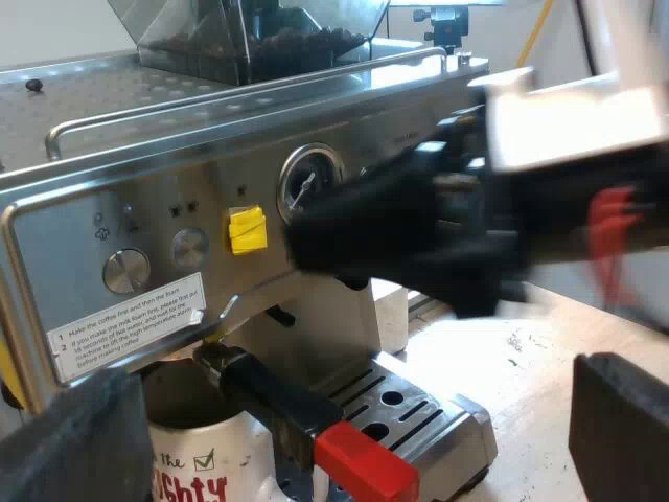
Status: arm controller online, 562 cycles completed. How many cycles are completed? The arm controller has completed 562 cycles.
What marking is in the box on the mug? A check mark
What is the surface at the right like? It is a light-coloured tabletop with a shiny patch of reflected light.
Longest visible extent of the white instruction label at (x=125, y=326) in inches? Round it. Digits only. 3
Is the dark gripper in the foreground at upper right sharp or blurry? Blurry
